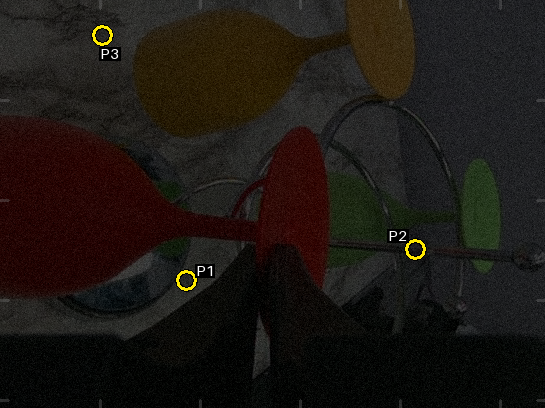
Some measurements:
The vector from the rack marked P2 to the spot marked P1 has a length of 26 centimeters.
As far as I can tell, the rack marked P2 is 24 centimeters from the camera.
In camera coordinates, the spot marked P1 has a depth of 45 centimeters.
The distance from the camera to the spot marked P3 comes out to 38 centimeters.
